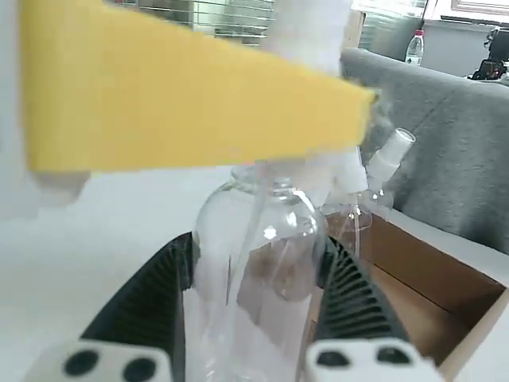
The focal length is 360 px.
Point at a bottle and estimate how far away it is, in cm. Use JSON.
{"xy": [264, 333], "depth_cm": 12.9}
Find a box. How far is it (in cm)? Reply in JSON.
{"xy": [449, 305], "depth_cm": 32.4}
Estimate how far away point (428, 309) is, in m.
0.325
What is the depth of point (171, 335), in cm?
8.3
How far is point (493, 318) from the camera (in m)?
0.257
